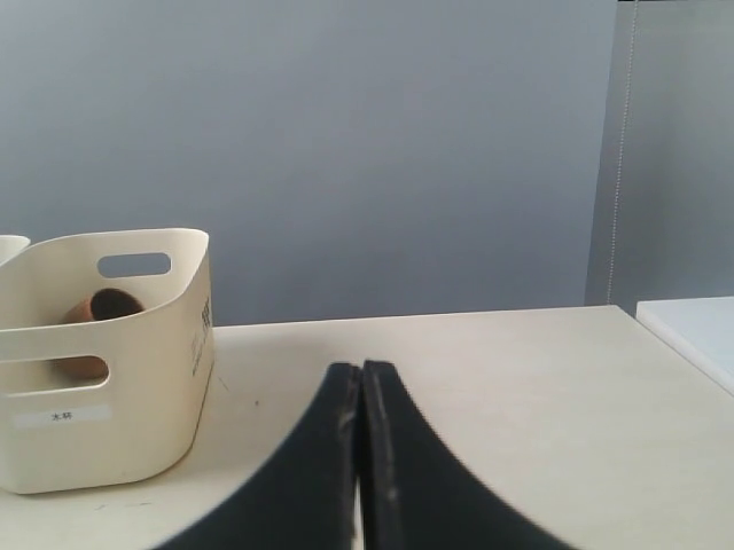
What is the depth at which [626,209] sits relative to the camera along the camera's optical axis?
0.952 meters

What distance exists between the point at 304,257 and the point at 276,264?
0.048m

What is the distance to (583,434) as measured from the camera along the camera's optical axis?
0.483 metres

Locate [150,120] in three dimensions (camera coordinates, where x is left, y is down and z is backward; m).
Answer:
(0.331, -0.200, -0.878)

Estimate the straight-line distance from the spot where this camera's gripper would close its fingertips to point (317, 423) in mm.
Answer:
32

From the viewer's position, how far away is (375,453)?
3.32 inches

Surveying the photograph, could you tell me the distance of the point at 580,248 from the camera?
1.000 m

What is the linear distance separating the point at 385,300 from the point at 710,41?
2.052 ft

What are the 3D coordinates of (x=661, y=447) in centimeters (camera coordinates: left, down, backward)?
(-24.0, 16.0, -46.3)

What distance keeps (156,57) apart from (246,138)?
171 mm

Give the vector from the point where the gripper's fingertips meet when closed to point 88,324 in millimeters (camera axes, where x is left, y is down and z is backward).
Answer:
(191, 20, -274)

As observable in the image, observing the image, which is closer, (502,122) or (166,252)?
(166,252)

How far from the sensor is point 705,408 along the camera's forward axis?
0.512 metres

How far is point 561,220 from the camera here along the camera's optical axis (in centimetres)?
98.3

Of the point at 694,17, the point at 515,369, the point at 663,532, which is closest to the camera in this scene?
the point at 663,532

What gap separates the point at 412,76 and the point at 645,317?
0.492m

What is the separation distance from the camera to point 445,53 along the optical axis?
89.4 centimetres

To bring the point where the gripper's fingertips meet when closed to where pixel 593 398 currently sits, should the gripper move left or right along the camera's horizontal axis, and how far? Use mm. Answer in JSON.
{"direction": "right", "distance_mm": 214}

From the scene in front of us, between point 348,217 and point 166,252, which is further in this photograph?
point 348,217

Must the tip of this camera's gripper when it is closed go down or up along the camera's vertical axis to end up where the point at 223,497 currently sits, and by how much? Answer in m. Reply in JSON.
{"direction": "down", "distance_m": 0.152}

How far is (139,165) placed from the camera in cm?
89.5

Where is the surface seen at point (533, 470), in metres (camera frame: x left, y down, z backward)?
(-0.131, 0.171, -0.442)

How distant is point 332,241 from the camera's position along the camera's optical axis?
3.149 feet

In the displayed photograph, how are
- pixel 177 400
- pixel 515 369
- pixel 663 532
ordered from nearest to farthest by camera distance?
pixel 663 532
pixel 177 400
pixel 515 369

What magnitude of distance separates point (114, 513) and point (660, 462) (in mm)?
415

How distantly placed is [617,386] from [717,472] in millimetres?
124

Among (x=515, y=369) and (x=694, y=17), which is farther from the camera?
(x=694, y=17)
